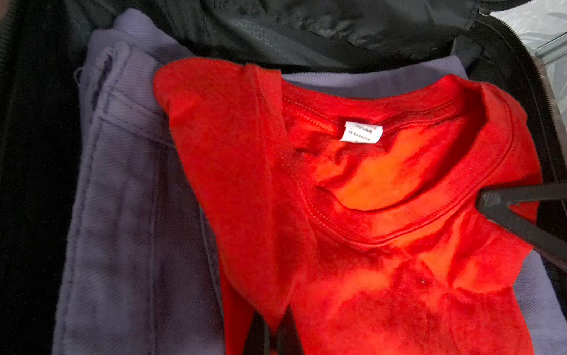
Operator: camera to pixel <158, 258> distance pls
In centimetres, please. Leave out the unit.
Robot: 11.0
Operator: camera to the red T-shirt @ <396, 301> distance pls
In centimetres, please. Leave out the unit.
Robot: 14.7
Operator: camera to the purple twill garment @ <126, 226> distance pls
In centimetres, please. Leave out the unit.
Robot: 10.2
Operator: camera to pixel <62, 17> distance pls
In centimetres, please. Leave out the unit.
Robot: 11.1
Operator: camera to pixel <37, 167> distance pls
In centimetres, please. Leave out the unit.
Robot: 9.2
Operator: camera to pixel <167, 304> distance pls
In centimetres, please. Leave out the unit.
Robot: 10.6
